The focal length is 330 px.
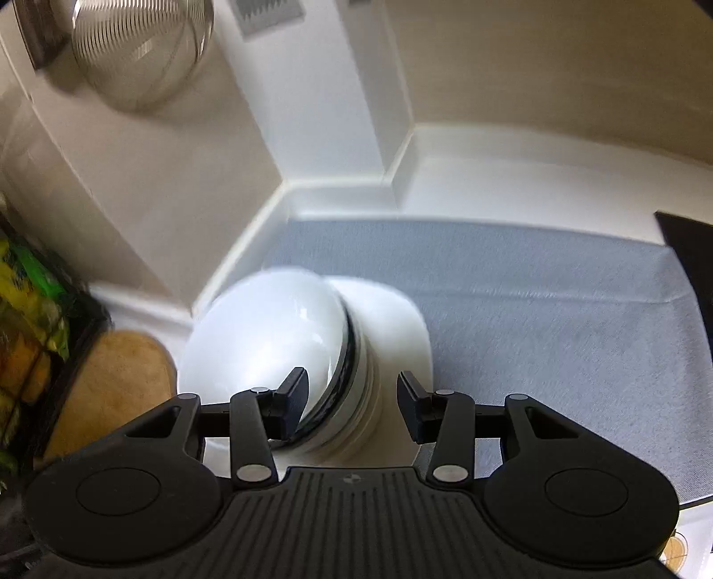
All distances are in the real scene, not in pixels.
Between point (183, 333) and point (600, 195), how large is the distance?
580mm

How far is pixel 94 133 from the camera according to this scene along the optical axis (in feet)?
0.623

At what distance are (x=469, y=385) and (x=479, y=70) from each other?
1.298 ft

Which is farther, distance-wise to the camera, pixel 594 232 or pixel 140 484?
pixel 594 232

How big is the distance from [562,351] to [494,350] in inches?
2.54

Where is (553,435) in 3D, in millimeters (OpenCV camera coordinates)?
(52, 35, 70)

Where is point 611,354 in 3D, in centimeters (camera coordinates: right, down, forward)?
(23.4, 4.7, 23.4)

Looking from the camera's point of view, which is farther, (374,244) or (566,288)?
(374,244)

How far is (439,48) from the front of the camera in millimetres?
337

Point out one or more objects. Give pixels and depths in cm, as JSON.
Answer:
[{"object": "top bowl", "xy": [268, 339], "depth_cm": 17.5}, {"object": "grey mat", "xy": [534, 312], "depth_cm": 28.5}]

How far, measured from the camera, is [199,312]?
337 millimetres

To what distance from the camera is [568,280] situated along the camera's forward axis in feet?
0.953

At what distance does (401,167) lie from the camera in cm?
41.7

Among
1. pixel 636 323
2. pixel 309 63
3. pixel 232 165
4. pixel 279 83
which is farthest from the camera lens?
pixel 232 165

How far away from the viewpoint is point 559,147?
374mm

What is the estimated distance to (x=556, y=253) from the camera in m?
0.312

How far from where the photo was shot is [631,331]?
0.775 feet

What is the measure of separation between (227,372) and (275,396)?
3.24 inches
